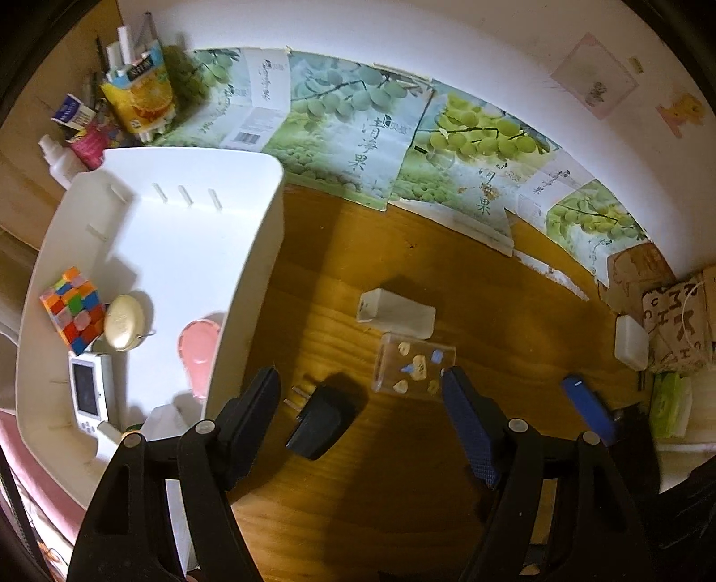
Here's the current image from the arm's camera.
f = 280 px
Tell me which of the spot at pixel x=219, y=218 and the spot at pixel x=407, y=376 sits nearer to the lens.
spot at pixel x=407, y=376
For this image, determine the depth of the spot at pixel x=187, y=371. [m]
0.187
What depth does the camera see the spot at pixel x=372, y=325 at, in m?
0.201
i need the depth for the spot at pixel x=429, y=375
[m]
0.202
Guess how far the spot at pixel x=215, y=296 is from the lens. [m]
0.217
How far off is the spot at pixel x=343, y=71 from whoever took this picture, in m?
0.208
